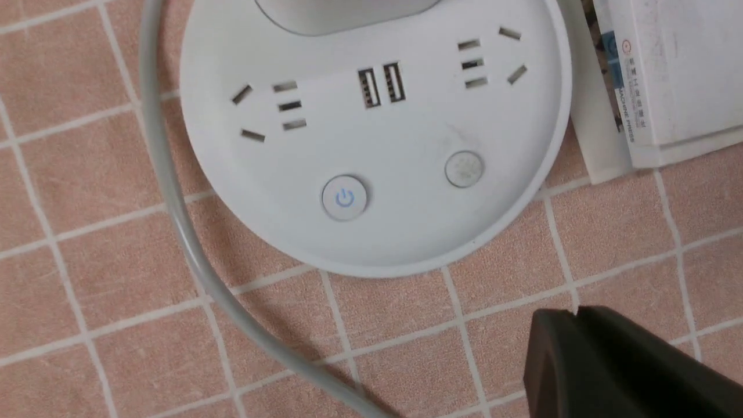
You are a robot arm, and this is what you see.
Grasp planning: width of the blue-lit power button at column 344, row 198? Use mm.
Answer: 15 mm.
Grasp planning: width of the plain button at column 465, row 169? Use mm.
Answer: 14 mm.
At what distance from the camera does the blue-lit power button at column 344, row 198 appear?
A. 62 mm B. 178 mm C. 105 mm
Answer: B
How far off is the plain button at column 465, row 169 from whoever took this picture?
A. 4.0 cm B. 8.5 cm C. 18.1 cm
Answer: C
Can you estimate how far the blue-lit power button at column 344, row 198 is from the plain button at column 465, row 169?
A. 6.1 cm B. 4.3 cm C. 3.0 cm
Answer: B
